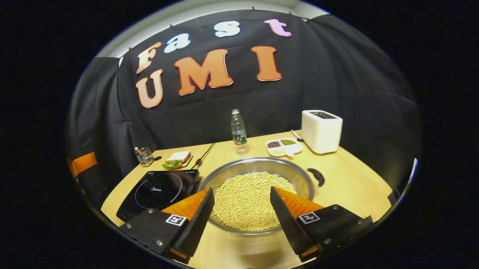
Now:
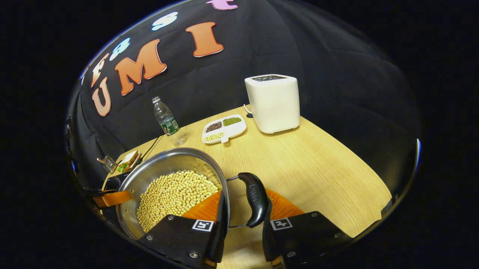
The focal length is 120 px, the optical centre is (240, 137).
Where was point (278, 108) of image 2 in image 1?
[329, 138]
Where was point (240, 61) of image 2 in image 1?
[293, 92]
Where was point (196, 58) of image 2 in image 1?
[259, 81]
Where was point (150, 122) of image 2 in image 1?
[202, 128]
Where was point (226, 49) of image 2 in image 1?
[283, 78]
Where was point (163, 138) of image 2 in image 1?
[217, 145]
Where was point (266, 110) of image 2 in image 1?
[321, 138]
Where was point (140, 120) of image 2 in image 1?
[191, 123]
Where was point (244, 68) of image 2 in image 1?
[295, 98]
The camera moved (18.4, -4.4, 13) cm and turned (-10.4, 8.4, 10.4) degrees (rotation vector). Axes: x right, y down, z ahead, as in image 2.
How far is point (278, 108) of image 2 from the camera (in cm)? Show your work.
Same point in image 1: (329, 138)
Lens distortion: too large to triangulate
Depth ≈ 28.2 cm
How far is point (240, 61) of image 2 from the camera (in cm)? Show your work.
Same point in image 1: (293, 92)
Lens distortion: too large to triangulate
Depth ≈ 56.2 cm
